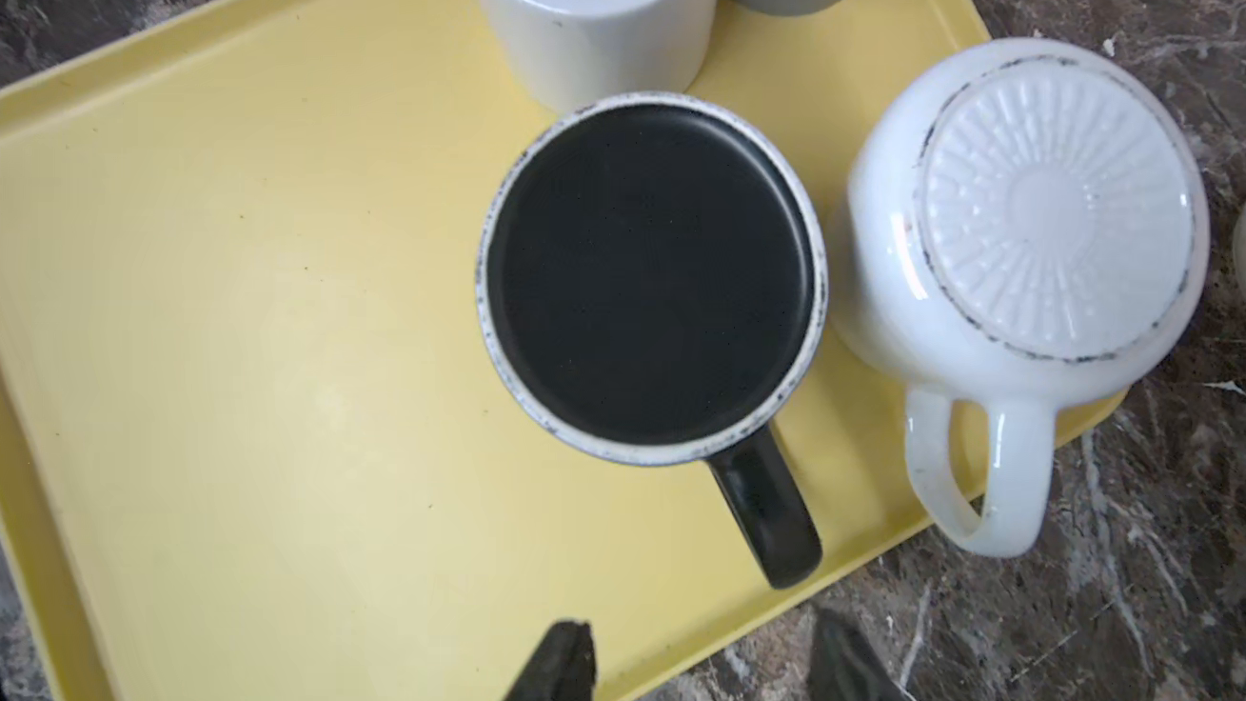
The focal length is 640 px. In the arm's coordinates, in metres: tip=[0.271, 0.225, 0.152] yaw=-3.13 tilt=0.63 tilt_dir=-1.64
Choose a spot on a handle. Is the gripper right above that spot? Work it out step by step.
Handle: at (755, 480)
Spot straight below the gripper: (669, 499)
Offset right in the picture ≈ 0.018 m
Offset up in the picture ≈ 0.016 m
Picture right, in the arm's axes = (cos(yaw), sin(yaw)) = (cos(-3.13), sin(-3.13)) = (-1.000, -0.012)
Picture up, in the arm's axes = (-sin(yaw), cos(yaw)) = (0.012, -1.000)
Move = offset right * picture right + offset up * picture up = 0.018 * (-1.000, -0.012) + 0.016 * (0.012, -1.000) = (-0.018, -0.016) m
Target = tip + move = (0.271, 0.225) + (-0.018, -0.016) = (0.253, 0.209) m
Distance to move = sqrt((-0.018)^2 + (-0.016)^2) = 0.024 m
Lined up (within 0.02 m)? 0.024 >= 0.02, so no
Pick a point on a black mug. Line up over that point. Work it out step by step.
Black mug: at (654, 266)
Spot straight below the gripper: (669, 499)
Offset right in the picture ≈ -0.006 m
Offset up in the picture ≈ 0.062 m
Picture right, in the arm's axes = (cos(yaw), sin(yaw)) = (cos(-3.13), sin(-3.13)) = (-1.000, -0.012)
Picture up, in the arm's axes = (-sin(yaw), cos(yaw)) = (0.012, -1.000)
Move = offset right * picture right + offset up * picture up = -0.006 * (-1.000, -0.012) + 0.062 * (0.012, -1.000) = (0.007, -0.062) m
Target = tip + move = (0.271, 0.225) + (0.007, -0.062) = (0.278, 0.163) m
Distance to move = sqrt(0.007^2 + (-0.062)^2) = 0.062 m
Lined up before moving (within 0.02 m)? 0.062 >= 0.02, so no
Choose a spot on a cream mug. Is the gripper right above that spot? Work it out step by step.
Cream mug: at (1021, 262)
Spot straight below the gripper: (669, 499)
Offset right in the picture ≈ 0.085 m
Offset up in the picture ≈ 0.065 m
Picture right, in the arm's axes = (cos(yaw), sin(yaw)) = (cos(-3.13), sin(-3.13)) = (-1.000, -0.012)
Picture up, in the arm's axes = (-sin(yaw), cos(yaw)) = (0.012, -1.000)
Move = offset right * picture right + offset up * picture up = 0.085 * (-1.000, -0.012) + 0.065 * (0.012, -1.000) = (-0.084, -0.066) m
Target = tip + move = (0.271, 0.225) + (-0.084, -0.066) = (0.187, 0.159) m
Distance to move = sqrt((-0.084)^2 + (-0.066)^2) = 0.107 m
Lined up (within 0.02 m)? 0.107 >= 0.02, so no
